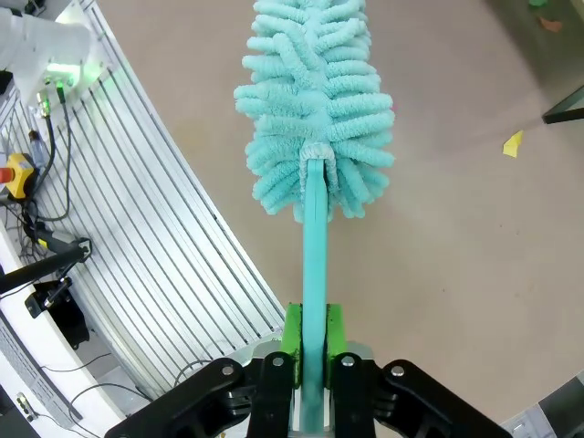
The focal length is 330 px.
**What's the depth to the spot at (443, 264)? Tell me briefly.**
The spot at (443, 264) has a depth from the camera of 0.349 meters.

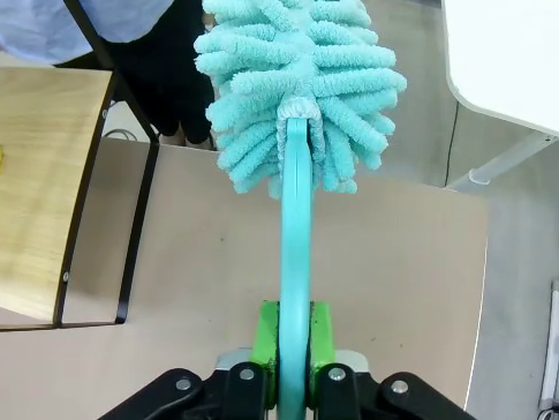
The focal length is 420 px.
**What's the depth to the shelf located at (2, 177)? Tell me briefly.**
The shelf located at (2, 177) has a depth from the camera of 0.278 meters.

